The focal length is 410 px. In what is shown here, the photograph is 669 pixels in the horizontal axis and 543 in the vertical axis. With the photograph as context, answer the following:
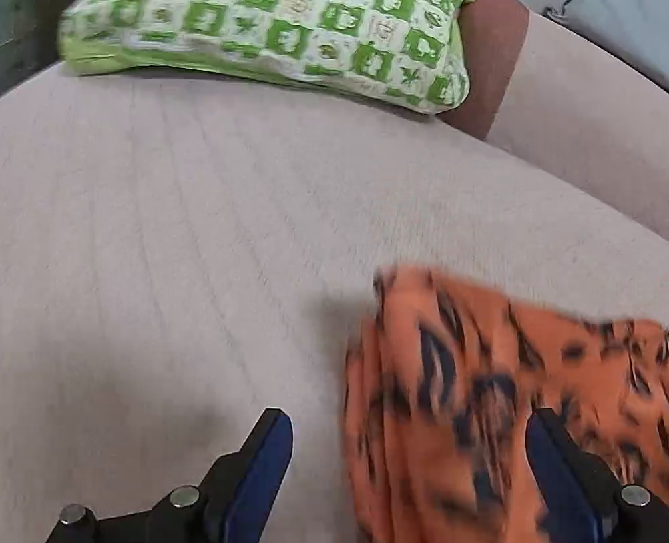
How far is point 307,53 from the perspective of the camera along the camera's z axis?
40.1 centimetres

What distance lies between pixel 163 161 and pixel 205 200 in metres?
0.069

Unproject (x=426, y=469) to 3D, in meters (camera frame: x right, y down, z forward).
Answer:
(0.028, 0.064, 0.120)

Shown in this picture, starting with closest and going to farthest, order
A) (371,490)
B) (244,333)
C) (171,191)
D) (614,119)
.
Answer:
(371,490), (244,333), (171,191), (614,119)

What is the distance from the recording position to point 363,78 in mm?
425

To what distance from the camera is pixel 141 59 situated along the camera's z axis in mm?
391

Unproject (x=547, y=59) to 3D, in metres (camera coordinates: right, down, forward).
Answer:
(0.308, -0.338, 0.509)

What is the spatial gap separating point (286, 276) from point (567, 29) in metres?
0.703

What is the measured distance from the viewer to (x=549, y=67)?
510 mm

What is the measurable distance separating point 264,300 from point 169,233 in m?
0.084

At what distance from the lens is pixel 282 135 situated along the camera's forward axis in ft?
1.228

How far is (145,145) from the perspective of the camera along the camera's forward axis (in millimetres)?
322

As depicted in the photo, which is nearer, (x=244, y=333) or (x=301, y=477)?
(x=301, y=477)

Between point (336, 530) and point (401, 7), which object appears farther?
point (401, 7)

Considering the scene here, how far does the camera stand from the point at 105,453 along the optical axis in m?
0.146

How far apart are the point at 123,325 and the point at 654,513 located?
22.7cm

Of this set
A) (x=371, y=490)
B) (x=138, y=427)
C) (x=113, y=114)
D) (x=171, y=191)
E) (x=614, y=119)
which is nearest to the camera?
(x=371, y=490)

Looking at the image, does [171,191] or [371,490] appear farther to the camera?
[171,191]

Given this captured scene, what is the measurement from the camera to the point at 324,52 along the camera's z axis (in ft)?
1.316

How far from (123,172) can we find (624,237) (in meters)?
0.569

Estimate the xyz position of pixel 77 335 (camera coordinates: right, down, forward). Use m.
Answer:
(-0.137, 0.029, 0.184)

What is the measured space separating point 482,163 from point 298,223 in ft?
0.930

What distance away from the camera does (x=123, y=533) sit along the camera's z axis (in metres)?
0.065
